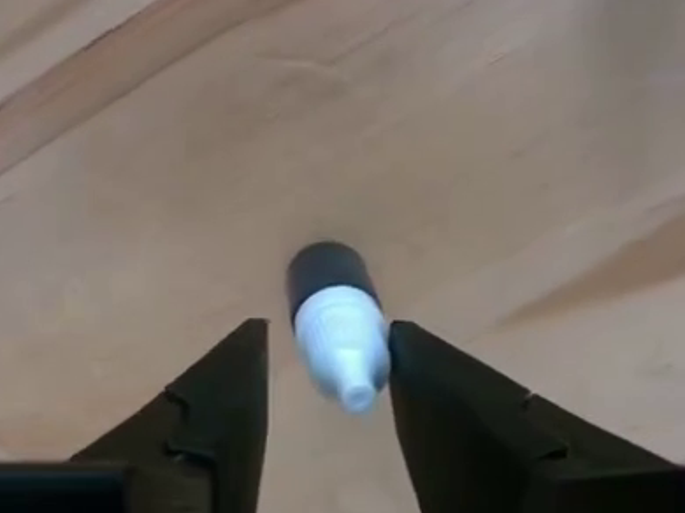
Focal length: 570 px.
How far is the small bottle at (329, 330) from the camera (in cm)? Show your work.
Real span ≈ 1.7 cm
Opposite edges: (298, 342), (382, 312)
Span in pixels = sqrt((382 - 298)^2 + (342 - 312)^2) = 89 px
Depth = focal length * real span / span in pixels = 570 * 1.7 / 89 = 10.9 cm
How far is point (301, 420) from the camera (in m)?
0.164
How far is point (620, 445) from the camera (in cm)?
6.4
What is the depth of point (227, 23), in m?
0.120
